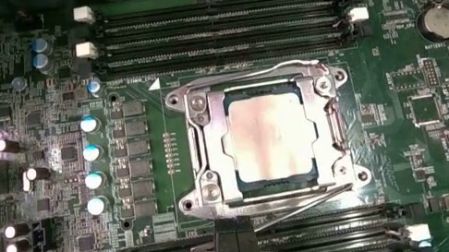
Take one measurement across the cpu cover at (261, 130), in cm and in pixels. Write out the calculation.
Actual span ≈ 7.5 cm
Opposite edges: (250, 72), (278, 211)
Span in the image = √((278 - 250)² + (211 - 72)²) = 142 px
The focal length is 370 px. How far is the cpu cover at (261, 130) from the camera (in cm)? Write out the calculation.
Depth = focal length × actual span / span in the image = 370 × 7.5 / 142 = 19.5 cm
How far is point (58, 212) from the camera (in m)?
0.185
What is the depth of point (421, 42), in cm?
21.5
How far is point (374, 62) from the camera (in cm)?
21.1
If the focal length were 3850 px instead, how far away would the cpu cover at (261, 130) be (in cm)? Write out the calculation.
Depth = focal length × actual span / span in the image = 3850 × 7.5 / 142 = 203.3 cm
